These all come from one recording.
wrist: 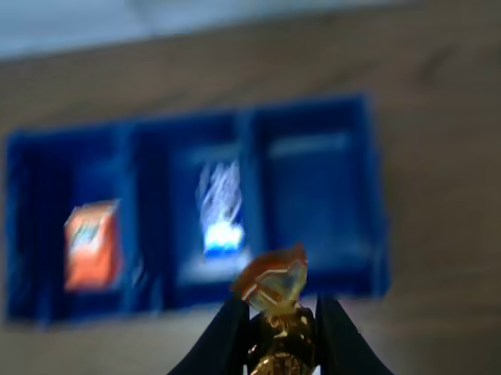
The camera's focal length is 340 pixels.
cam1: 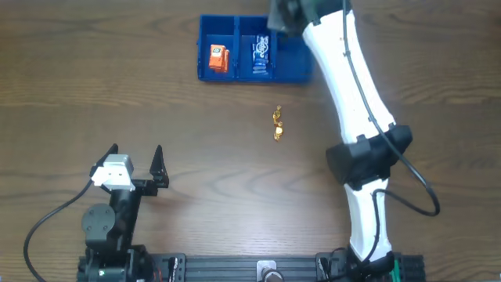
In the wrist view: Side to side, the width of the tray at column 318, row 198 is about 16.9 cm.
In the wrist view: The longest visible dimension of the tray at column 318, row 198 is 28.7 cm.
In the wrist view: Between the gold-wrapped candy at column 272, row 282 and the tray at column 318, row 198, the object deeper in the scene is the tray.
